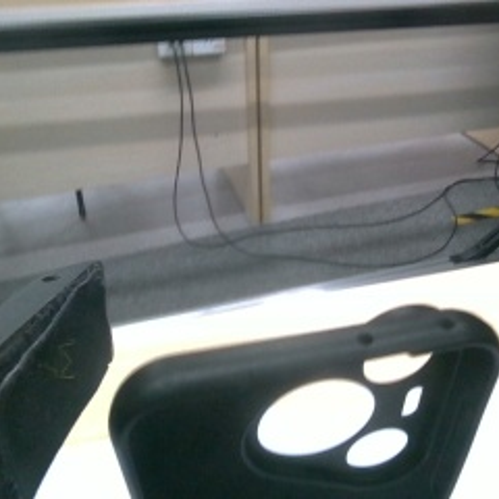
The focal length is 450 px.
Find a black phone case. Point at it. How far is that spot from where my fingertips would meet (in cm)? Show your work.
Where the fingertips would meet: at (311, 279), depth ~ 11.4 cm
Black phone case: at (190, 404), depth ~ 8.2 cm
Ahead = object depth - fingertip depth = 8.2 - 11.4 = -3.2 cm
Right of the fingertips ~ -2.5 cm
Down from the fingertips ~ 2.1 cm
Total distance = sqrt(ahead**2 + right**2 + down**2) = sqrt((-3.2)**2 + (-2.5)**2 + 2.1**2) = 4.6 cm
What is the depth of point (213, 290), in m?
1.393
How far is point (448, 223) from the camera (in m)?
1.663
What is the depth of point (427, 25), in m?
0.906
